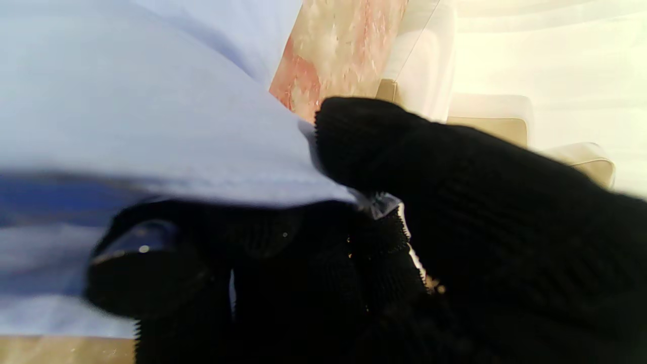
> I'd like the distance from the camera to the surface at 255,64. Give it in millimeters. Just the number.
234
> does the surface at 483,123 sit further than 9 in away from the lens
Yep
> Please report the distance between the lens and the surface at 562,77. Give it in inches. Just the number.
16.7
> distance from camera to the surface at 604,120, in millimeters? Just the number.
376
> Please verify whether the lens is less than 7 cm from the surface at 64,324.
Nope
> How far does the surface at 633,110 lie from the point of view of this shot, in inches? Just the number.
14.5
